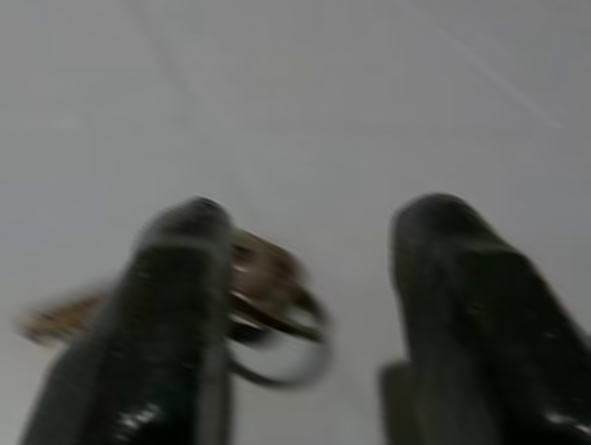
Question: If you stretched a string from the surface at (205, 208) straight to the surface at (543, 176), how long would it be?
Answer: about 127 mm

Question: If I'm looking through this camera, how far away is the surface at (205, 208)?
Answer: about 104 mm

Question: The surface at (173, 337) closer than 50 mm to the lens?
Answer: no

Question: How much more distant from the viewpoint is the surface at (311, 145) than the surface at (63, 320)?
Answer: about 64 mm

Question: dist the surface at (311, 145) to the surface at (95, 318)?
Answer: about 113 mm

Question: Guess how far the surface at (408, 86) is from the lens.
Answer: about 222 mm

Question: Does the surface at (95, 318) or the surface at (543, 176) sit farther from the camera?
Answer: the surface at (543, 176)

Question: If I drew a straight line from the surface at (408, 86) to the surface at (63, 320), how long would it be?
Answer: about 148 mm

